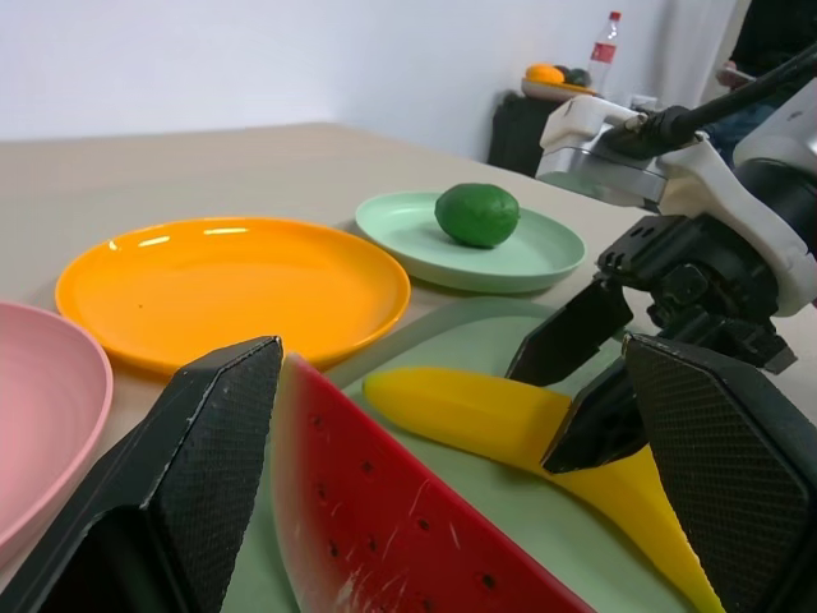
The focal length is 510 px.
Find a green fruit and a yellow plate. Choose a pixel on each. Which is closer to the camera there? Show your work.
Green fruit: pixel (478, 213), depth ≈ 40.6 cm
Yellow plate: pixel (166, 300), depth ≈ 30.5 cm
Compare the depths: 30.5 < 40.6
Closer: yellow plate
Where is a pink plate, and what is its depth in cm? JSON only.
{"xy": [55, 369], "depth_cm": 21.6}
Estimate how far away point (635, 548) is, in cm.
18.3
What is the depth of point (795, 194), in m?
0.185
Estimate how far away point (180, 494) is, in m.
0.061
